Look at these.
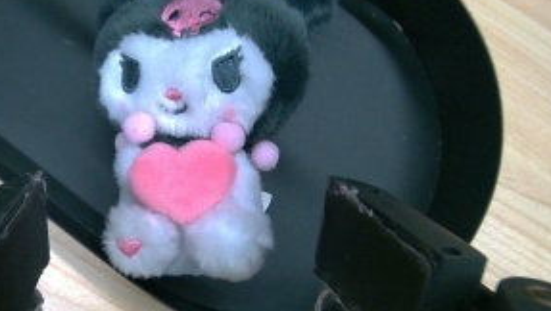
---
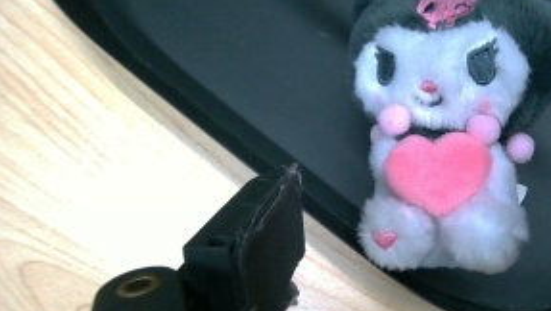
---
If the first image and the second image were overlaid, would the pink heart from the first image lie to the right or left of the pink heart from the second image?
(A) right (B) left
(B) left
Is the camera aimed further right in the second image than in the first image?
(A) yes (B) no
(B) no
